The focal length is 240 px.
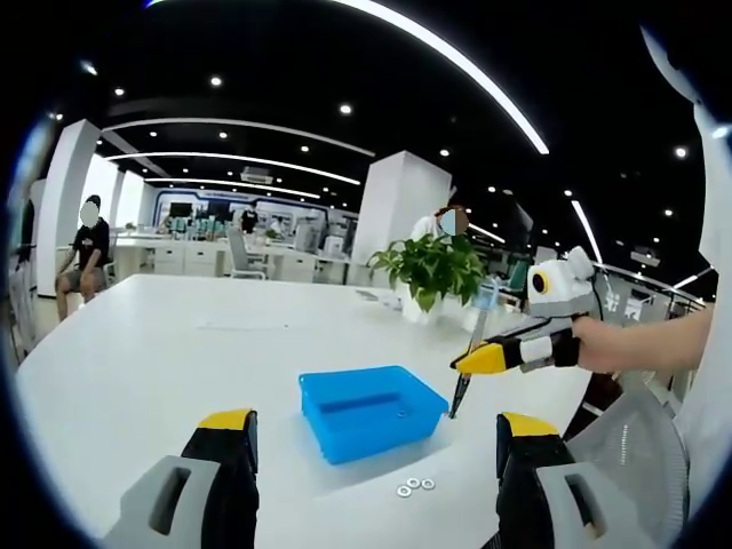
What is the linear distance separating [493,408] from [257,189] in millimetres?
5674

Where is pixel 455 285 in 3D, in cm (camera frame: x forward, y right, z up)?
(73.9, 24.2, 4.2)

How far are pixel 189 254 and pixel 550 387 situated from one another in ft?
9.700

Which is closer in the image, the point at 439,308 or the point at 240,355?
the point at 240,355

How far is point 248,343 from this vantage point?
1.453ft

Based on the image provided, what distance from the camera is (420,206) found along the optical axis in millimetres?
3189

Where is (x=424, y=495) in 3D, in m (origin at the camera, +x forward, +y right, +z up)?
(0.188, 0.048, -0.208)

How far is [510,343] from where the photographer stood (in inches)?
8.16

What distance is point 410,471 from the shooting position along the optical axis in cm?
22.2

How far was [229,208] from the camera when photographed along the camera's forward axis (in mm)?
4299

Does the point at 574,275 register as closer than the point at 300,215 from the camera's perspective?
Yes

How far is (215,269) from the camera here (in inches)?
84.84

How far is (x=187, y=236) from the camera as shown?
12.454 feet

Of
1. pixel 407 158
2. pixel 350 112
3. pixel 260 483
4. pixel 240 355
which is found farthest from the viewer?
pixel 407 158

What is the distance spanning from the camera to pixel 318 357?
1.509 feet

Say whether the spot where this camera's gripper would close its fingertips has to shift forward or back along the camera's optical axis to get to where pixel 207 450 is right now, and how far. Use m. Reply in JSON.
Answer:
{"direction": "back", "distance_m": 0.059}

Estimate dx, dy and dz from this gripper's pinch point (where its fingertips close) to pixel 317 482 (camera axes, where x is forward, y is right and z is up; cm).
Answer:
(7.2, -6.7, -12.9)

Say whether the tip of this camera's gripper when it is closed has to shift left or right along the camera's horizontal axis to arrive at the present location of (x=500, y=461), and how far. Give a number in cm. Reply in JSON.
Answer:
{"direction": "right", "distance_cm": 4.8}

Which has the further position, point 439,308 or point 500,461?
point 439,308

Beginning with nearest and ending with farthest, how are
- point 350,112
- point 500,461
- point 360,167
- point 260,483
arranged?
point 500,461 < point 260,483 < point 350,112 < point 360,167

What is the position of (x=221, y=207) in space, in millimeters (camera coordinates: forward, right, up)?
(4207, -3499, 2011)

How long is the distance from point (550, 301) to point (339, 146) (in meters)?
4.127

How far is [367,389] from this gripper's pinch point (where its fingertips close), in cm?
24.6

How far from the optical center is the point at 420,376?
0.459 metres

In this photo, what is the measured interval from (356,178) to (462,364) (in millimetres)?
5185

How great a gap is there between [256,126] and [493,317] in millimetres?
3845

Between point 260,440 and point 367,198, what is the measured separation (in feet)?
12.501
